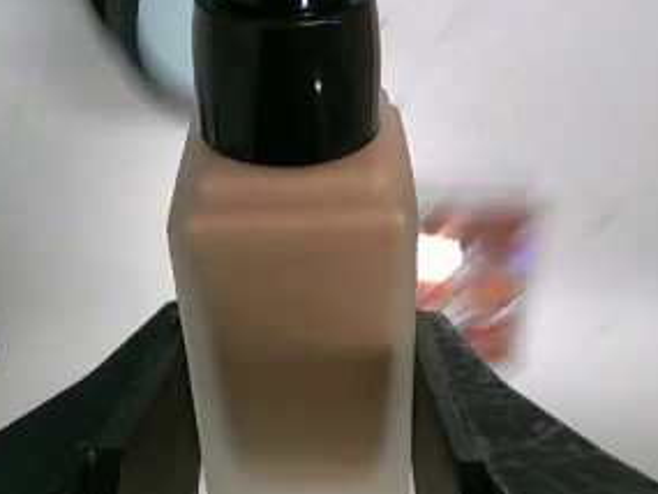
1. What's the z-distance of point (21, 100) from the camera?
approximately 253 millimetres
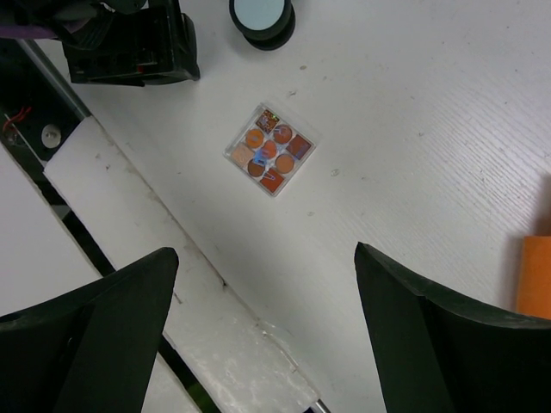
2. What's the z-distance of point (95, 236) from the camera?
approximately 400 millimetres
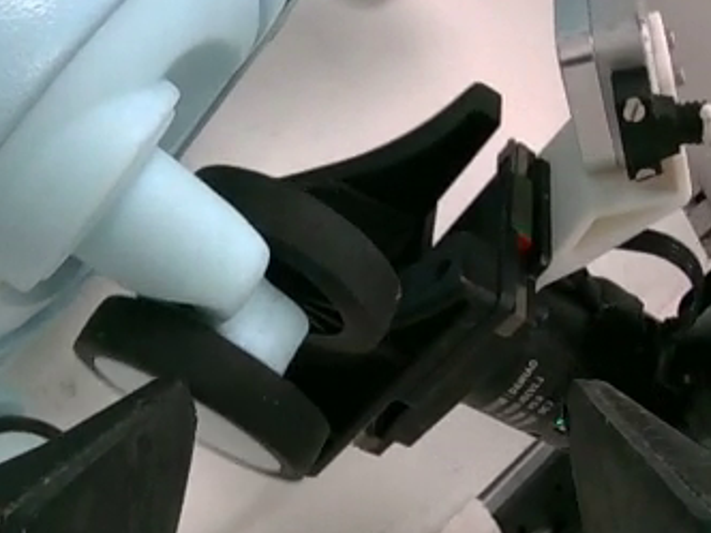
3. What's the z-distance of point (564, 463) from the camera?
approximately 486 millimetres
